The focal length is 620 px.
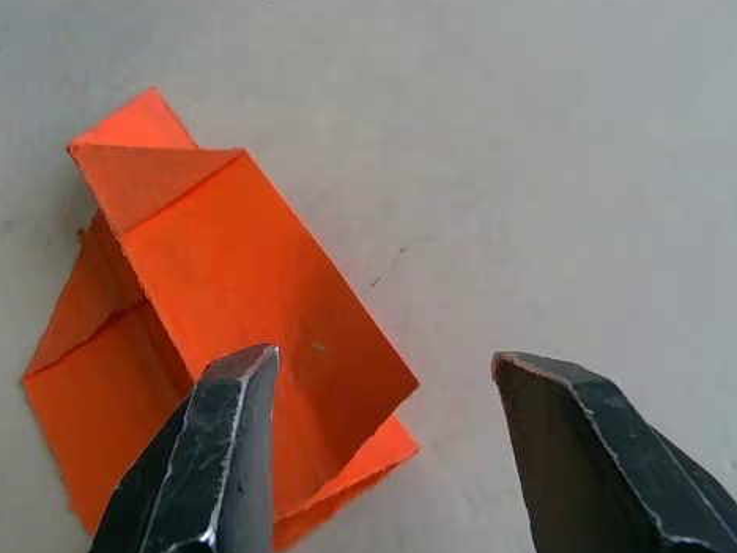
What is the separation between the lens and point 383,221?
149 mm

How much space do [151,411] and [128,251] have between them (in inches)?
1.48

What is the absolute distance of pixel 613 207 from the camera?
139mm

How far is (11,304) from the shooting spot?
0.523 ft

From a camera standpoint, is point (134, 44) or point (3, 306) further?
point (134, 44)

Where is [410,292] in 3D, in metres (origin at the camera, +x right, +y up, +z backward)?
(0.009, -0.004, -0.138)

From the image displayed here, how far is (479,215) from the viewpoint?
0.145 m

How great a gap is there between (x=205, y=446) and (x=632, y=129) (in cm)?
12.6

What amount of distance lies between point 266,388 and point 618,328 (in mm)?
75

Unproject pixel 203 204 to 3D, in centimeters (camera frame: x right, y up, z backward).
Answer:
(-4.0, 1.7, -14.8)

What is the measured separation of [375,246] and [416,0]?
0.084 meters

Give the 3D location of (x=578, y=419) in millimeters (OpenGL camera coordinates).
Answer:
(25, -17, -73)

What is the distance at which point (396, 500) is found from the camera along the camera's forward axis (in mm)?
117

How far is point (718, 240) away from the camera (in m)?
0.131

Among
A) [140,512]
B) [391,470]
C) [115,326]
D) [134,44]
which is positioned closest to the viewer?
[140,512]

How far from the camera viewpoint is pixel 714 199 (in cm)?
13.6

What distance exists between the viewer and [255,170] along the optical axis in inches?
6.00

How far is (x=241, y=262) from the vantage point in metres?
0.143

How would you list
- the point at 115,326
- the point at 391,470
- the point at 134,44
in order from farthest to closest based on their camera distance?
the point at 134,44 > the point at 115,326 > the point at 391,470

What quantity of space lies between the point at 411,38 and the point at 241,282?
88 mm

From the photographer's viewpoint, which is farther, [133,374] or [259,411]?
[133,374]

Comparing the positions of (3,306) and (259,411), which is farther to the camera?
(3,306)

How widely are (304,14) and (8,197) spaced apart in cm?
10.5
